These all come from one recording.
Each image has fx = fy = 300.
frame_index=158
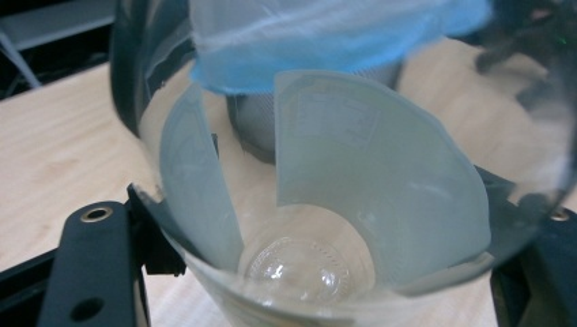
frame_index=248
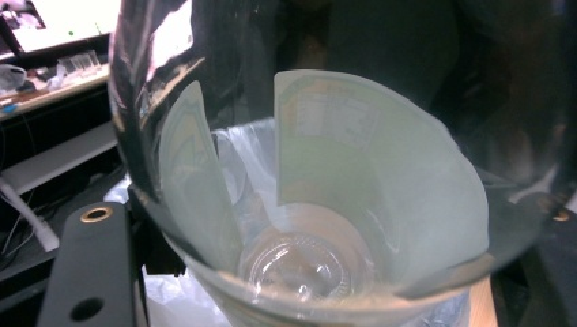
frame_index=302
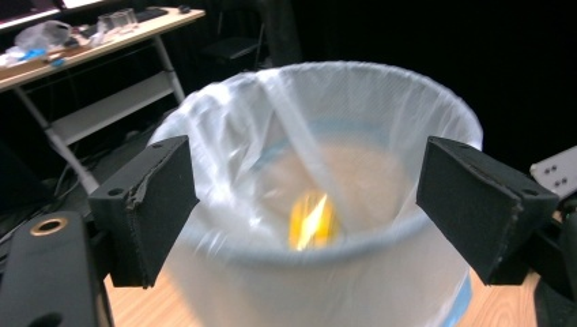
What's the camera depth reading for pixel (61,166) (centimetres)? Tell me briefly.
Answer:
Maybe 167.8 centimetres.
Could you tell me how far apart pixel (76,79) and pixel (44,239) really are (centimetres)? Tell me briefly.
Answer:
My estimate is 194.9 centimetres.
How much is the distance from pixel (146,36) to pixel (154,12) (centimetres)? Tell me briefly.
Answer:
Approximately 36.1 centimetres.
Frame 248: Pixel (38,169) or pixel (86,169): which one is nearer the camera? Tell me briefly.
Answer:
That would be pixel (38,169).
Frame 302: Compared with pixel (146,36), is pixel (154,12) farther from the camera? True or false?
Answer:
True.
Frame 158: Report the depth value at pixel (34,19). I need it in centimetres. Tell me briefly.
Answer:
Its depth is about 139.5 centimetres.
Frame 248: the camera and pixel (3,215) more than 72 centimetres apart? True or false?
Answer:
True.
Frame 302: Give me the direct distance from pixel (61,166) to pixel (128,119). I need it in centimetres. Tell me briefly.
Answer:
Looks like 46.1 centimetres.
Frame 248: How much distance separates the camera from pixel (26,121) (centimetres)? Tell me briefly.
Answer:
Maybe 146.2 centimetres.
